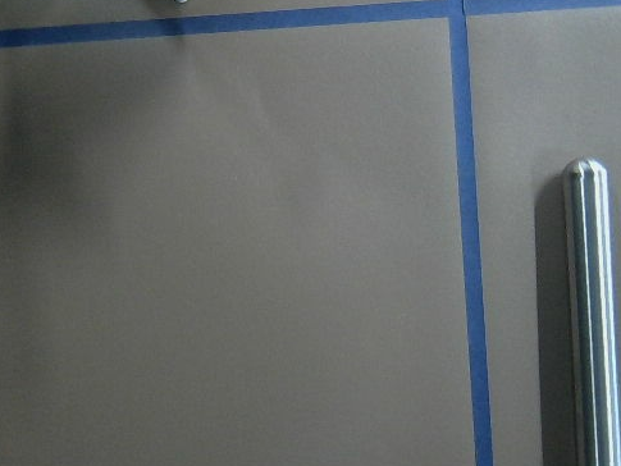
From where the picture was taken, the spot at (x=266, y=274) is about 13 in away.
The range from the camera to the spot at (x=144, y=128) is 13 in.
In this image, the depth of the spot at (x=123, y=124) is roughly 13 in.
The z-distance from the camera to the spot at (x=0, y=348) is 14 in.
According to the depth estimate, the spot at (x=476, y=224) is 13 in from the camera.
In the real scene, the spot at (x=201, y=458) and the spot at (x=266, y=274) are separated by 4 in, point to point.
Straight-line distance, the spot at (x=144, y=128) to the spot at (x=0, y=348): 6 in.
